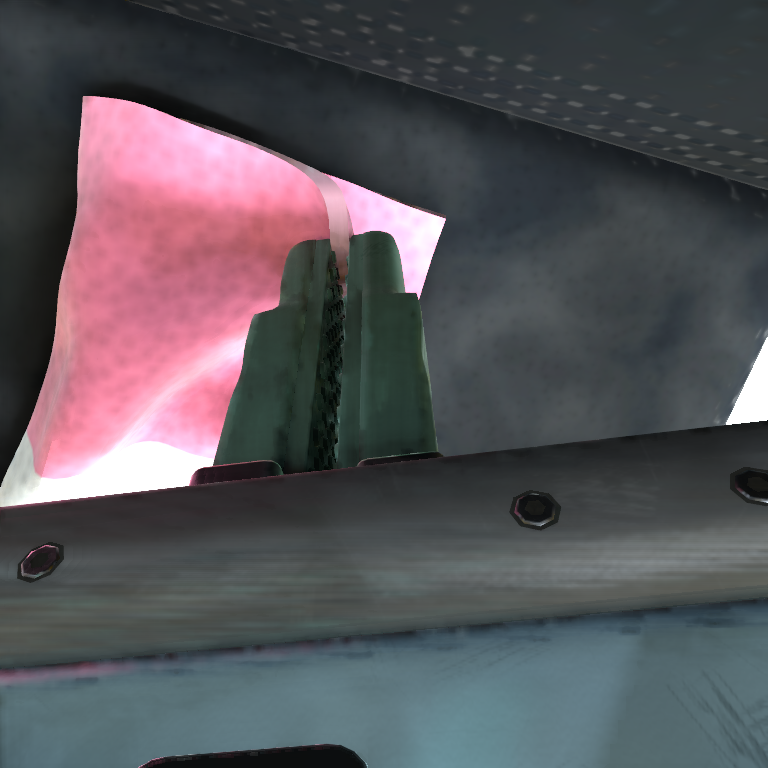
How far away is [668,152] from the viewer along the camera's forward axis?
0.554 feet

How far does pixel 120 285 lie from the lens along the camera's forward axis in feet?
0.481

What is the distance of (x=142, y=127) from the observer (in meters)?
0.138

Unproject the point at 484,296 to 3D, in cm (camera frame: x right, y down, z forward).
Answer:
(3.1, -2.7, 19.0)

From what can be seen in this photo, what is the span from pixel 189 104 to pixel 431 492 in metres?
0.143

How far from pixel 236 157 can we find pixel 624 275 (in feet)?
0.395

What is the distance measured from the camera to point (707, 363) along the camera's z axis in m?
0.206

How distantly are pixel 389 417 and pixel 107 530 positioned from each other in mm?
41

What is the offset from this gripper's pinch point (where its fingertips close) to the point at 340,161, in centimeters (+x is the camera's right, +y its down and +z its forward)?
(-0.3, -3.5, 2.3)

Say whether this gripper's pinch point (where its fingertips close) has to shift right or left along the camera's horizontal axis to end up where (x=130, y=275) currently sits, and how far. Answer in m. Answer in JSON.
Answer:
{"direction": "left", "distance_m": 0.051}

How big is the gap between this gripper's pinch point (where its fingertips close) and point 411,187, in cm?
4.3

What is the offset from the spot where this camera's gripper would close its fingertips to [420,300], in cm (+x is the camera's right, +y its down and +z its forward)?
(2.0, 0.1, 3.9)

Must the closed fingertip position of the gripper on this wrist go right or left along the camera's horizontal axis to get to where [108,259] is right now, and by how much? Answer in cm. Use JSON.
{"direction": "left", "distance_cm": 5.5}

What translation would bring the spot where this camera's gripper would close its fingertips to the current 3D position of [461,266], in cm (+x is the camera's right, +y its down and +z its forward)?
(3.2, -0.8, 3.6)

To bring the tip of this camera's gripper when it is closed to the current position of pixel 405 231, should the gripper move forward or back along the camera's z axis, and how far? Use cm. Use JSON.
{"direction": "forward", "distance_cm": 2.5}

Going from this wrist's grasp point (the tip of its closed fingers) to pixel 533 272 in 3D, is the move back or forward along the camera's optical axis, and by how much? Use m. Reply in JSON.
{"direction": "forward", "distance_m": 0.039}

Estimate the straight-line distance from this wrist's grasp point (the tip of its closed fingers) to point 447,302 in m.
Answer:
0.049

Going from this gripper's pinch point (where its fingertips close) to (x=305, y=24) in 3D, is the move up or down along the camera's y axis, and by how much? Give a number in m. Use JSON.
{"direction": "up", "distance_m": 0.054}

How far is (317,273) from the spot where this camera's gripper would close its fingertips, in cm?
2.0

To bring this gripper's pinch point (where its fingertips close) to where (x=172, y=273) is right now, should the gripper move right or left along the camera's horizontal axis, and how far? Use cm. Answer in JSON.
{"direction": "left", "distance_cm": 4.2}
